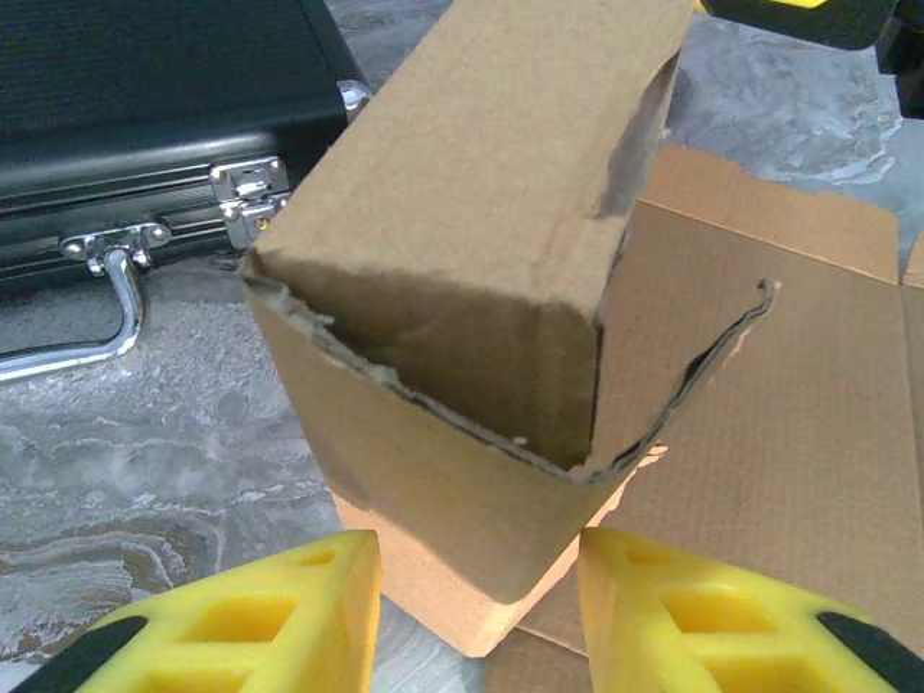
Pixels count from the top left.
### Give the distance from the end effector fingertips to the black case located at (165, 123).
The gap from the gripper tips to the black case is around 18.1 cm.

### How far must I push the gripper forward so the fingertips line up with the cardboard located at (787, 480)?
The forward distance from the fingertips along the gripper's axis to the cardboard located at (787, 480) is 10.0 cm.

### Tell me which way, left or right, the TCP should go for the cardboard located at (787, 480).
Aligning the TCP with the cardboard located at (787, 480) requires a shift to the right.

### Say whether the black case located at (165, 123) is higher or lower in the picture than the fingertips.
The black case located at (165, 123) is higher in the picture.

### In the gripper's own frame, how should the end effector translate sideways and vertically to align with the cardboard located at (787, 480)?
To line the gripper up with the cardboard located at (787, 480) in its own frame, it should move 11.6 cm to the right and 6.3 cm down.

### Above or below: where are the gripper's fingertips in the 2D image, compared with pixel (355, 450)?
In the 2D image, the gripper's fingertips are below pixel (355, 450).

